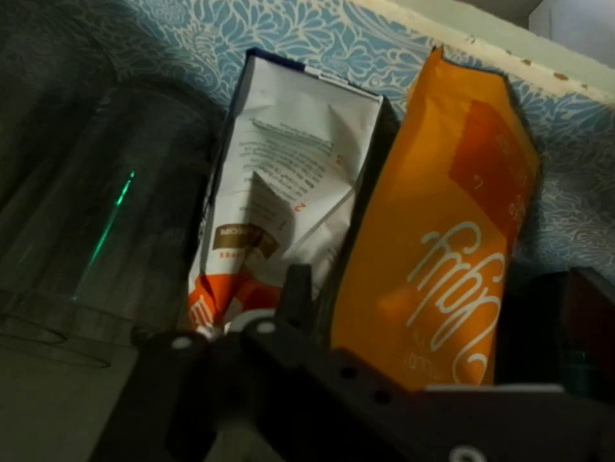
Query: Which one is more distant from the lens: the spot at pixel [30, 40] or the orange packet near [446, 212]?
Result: the spot at pixel [30, 40]
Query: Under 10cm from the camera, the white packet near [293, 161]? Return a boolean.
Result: false
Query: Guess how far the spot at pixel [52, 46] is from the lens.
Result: 25.4cm
